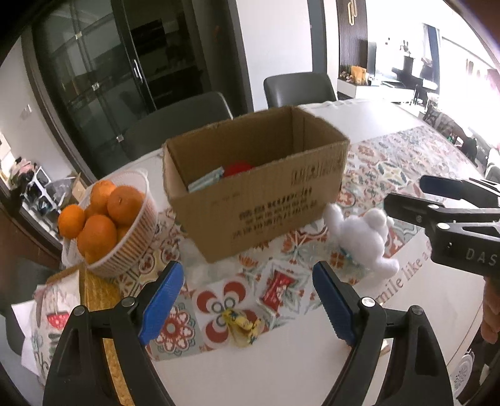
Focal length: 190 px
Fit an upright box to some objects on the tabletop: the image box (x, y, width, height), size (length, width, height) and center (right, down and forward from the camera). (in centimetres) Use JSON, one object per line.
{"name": "brown cardboard box", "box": [163, 107, 186, 155], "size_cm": [24.1, 15.8, 15.4], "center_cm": [1.0, -3.9, 29.8]}
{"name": "yellow candy wrapper", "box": [222, 309, 42, 38], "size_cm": [5.3, 4.5, 2.7], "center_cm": [-1.3, 16.3, 21.2]}
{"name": "red snack packet", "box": [262, 270, 34, 42], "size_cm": [5.2, 3.0, 1.9], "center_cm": [3.7, 12.1, 24.5]}

